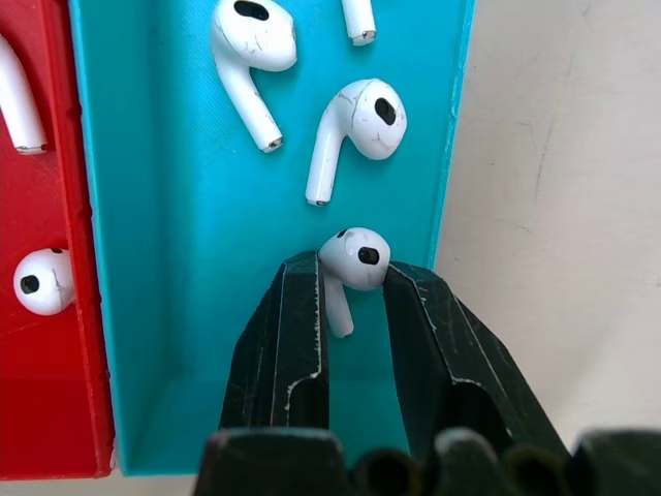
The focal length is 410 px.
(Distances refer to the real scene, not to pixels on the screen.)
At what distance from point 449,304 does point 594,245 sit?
69 millimetres

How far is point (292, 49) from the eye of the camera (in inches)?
3.33

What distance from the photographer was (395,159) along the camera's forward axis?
0.10 metres

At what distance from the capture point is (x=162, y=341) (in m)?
0.10

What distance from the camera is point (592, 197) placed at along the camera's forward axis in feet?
0.36

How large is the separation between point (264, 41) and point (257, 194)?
0.113 feet

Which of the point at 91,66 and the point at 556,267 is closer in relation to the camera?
the point at 91,66

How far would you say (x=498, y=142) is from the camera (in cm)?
10.2

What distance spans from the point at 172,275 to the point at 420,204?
6.6 centimetres

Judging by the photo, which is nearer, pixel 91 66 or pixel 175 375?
pixel 91 66

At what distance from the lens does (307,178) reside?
10.0 cm

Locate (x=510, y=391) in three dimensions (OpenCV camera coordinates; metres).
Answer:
(0.028, 0.022, 0.060)

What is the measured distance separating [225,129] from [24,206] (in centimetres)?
5.2

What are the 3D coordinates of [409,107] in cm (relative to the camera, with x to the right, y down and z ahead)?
(2.0, -3.3, 9.7)

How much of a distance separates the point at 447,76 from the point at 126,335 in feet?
0.30

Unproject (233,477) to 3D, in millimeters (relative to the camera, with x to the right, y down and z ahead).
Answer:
(-9, 24, 42)

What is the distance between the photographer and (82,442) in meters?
0.09

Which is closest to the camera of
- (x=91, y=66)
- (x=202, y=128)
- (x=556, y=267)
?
(x=91, y=66)

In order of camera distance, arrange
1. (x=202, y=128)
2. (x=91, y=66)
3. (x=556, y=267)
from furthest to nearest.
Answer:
(x=556, y=267) → (x=202, y=128) → (x=91, y=66)

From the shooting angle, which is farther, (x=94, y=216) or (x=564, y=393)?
(x=564, y=393)

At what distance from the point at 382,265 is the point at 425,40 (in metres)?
0.05

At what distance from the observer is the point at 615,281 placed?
0.392 ft

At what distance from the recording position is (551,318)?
0.398ft
